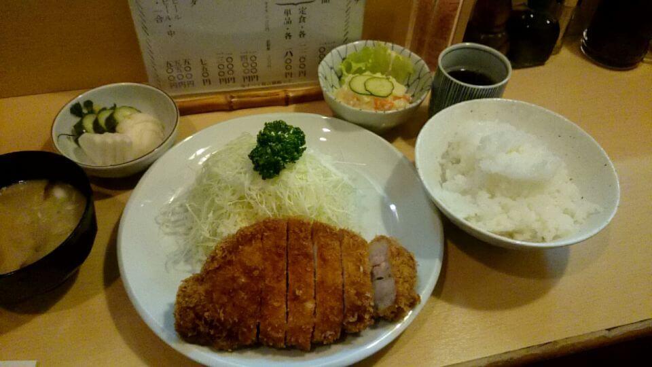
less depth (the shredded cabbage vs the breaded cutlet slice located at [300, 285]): the breaded cutlet slice
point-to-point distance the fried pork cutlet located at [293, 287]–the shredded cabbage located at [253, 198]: 10.6 centimetres
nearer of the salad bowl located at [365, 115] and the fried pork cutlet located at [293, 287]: the fried pork cutlet
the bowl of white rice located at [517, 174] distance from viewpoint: 38.3 centimetres
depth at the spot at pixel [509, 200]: 38.7 centimetres
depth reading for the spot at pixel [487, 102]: 43.7 centimetres
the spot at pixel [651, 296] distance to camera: 38.2 centimetres
